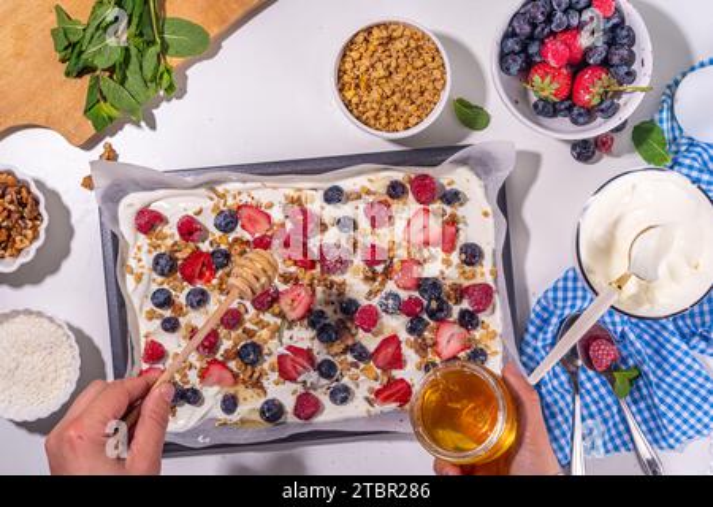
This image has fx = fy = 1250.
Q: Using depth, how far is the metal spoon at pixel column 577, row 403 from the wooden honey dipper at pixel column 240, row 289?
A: around 24.6 cm
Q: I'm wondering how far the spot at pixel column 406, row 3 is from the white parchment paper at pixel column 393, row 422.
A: around 29.9 cm
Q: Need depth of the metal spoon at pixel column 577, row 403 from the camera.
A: around 85.8 cm
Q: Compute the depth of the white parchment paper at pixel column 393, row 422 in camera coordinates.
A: around 87.4 cm
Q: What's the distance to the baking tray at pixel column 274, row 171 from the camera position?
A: around 88.4 cm
